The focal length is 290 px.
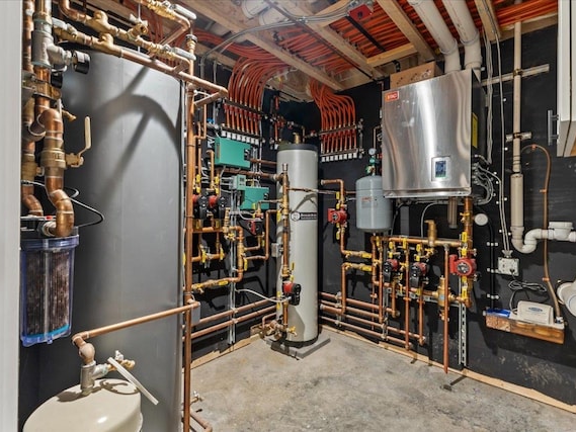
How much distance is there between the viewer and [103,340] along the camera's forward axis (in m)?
1.08

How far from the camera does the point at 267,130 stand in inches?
127

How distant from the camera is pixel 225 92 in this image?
1.55 meters

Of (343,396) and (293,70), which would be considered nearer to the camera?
(343,396)

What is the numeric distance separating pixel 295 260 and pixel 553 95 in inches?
95.4

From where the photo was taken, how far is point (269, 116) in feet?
10.5

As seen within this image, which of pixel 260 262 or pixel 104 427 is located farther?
pixel 260 262

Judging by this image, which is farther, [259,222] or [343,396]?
[259,222]

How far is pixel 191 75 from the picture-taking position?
1.39m

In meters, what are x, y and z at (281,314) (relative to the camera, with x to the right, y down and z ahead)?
(-0.06, 0.99, 2.90)

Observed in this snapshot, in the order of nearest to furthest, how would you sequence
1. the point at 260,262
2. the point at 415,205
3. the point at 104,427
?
1. the point at 104,427
2. the point at 415,205
3. the point at 260,262

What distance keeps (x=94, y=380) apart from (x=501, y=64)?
10.5 ft

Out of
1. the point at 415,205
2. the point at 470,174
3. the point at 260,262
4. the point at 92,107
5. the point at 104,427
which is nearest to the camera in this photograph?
the point at 104,427

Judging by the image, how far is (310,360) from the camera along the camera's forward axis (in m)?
2.58

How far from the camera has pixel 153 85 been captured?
1.20m

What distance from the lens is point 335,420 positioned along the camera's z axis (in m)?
1.83

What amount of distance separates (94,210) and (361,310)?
8.65ft

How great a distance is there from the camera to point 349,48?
2.37 metres

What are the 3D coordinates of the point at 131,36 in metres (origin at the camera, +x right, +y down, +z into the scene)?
(-0.64, -0.73, 1.19)

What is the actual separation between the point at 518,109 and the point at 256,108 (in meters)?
2.26

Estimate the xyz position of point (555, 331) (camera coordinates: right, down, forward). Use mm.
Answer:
(1878, 810, 1977)

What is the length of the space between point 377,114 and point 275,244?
5.59 ft

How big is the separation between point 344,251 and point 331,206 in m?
0.55
